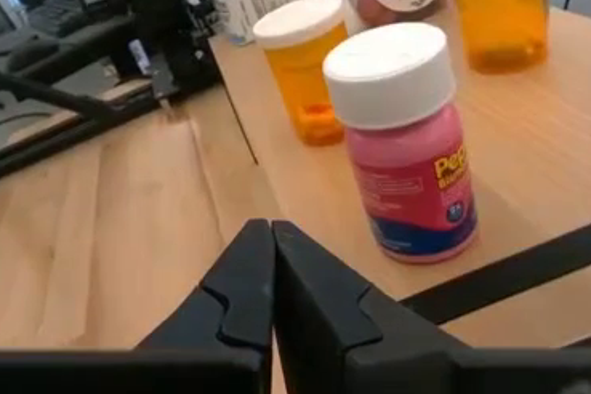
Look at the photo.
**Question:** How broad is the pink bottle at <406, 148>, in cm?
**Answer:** 3.5

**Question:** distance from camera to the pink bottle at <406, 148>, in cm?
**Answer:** 15.6

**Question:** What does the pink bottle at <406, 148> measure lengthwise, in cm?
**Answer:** 8.2

